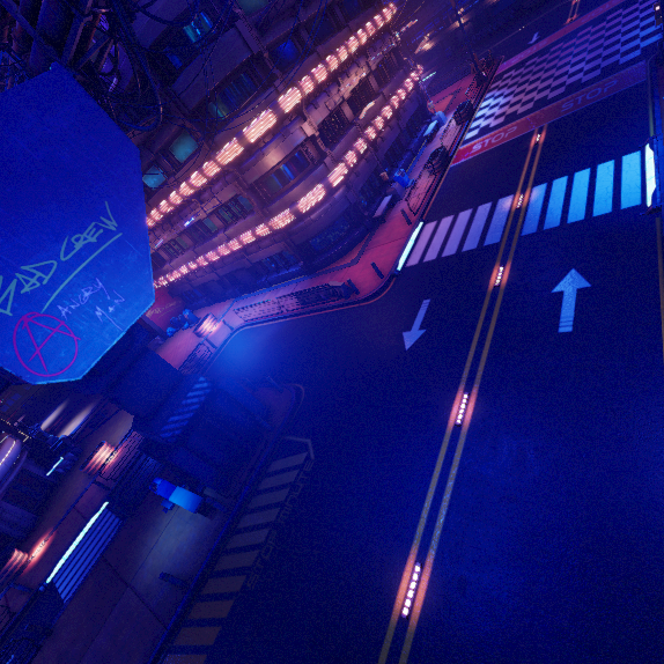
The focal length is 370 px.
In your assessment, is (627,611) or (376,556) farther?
(376,556)

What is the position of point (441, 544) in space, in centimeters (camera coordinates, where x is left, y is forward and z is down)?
(-272, 901, 528)

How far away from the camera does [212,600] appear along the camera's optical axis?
11969mm

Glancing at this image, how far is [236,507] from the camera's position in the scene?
46.4 ft

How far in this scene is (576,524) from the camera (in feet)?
25.2

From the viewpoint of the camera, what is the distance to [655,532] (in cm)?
689

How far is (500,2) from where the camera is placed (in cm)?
4785

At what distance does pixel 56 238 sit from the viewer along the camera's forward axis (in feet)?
33.7

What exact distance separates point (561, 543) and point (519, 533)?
82cm

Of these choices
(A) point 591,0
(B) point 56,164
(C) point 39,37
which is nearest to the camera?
(B) point 56,164

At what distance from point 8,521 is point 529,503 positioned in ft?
103

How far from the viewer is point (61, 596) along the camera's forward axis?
686 inches

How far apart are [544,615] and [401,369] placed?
847 cm

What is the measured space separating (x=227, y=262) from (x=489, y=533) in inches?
1085

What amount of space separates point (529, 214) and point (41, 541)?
3268 cm

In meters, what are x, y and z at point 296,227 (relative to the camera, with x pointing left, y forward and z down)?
(2.28, 24.48, -6.83)

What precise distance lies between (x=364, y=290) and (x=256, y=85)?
1287 cm

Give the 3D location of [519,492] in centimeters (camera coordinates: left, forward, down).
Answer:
(-454, 877, 387)

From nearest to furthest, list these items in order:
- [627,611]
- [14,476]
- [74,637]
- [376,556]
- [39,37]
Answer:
[627,611]
[376,556]
[39,37]
[74,637]
[14,476]

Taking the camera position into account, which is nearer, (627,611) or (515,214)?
(627,611)

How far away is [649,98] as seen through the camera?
17.0 metres

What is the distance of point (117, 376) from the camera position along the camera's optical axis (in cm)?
1370
